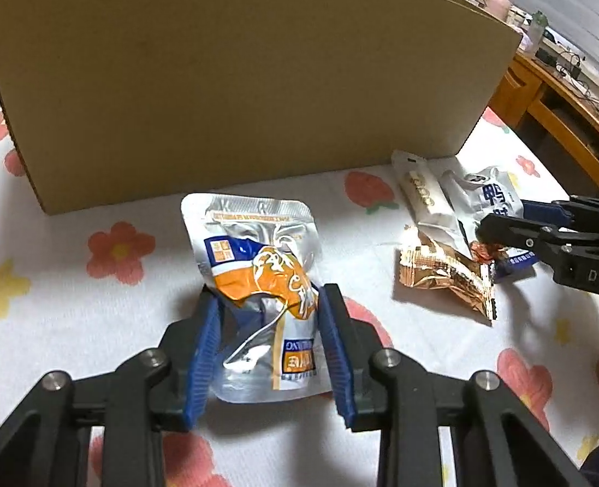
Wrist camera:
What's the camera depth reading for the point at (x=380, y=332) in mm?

About 151 mm.

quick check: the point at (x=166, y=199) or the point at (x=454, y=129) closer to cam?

The point at (x=166, y=199).

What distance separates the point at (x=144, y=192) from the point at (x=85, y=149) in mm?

About 42 mm.

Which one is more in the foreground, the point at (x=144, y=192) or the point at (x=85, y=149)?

The point at (x=85, y=149).

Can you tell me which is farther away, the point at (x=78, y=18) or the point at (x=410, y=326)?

The point at (x=410, y=326).

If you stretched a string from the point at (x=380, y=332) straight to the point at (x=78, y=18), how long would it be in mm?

About 176 mm.

